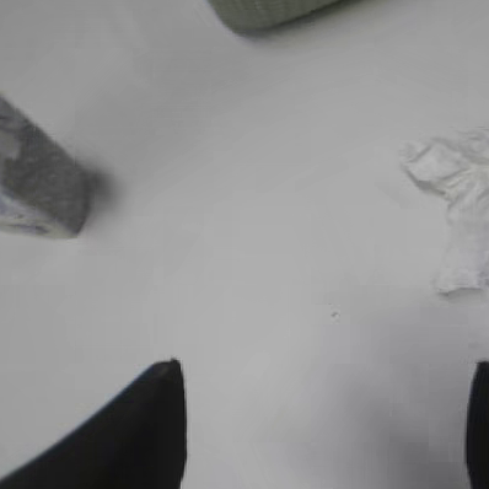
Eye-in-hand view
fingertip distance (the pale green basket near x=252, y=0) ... 0.28m
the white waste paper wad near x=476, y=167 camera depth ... 0.33m
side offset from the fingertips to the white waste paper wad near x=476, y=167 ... right 0.09m
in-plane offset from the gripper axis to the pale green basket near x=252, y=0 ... left 0.04m / up 0.08m
